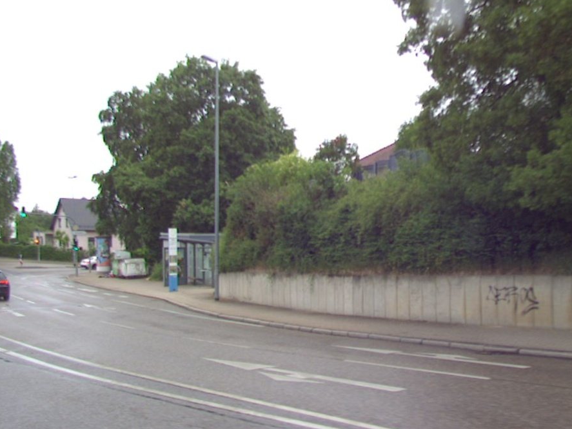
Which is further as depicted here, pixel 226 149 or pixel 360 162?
pixel 226 149

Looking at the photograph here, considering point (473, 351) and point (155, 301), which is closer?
point (473, 351)

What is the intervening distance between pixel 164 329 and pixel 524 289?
1007 centimetres

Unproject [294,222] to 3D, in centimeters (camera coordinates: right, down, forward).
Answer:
(32, 28, 2234)

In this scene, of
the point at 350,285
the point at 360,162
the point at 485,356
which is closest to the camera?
the point at 485,356

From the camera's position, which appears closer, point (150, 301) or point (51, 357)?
point (51, 357)

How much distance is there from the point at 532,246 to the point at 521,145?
8.27 feet

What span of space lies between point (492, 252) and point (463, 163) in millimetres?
2276

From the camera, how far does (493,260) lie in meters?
15.3

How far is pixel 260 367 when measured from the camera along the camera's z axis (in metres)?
10.6

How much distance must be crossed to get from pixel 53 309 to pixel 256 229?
8839 millimetres

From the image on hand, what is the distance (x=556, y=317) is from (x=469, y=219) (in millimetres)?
3276

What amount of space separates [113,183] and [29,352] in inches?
1940

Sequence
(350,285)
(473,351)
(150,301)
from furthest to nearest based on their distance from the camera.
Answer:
(150,301) → (350,285) → (473,351)

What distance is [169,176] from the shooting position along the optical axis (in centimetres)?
4986

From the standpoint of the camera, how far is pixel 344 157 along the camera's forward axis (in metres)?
26.2

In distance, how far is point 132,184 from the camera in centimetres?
5095

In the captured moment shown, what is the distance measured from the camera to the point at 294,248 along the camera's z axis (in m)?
22.7

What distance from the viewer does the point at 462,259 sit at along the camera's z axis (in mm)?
16131

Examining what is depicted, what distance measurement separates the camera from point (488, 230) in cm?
1515

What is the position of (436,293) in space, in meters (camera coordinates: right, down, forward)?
(3.99, 2.02, 16.60)

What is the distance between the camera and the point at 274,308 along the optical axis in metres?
23.9

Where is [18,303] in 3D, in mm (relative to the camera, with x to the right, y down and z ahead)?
(-12435, 4096, 31239)
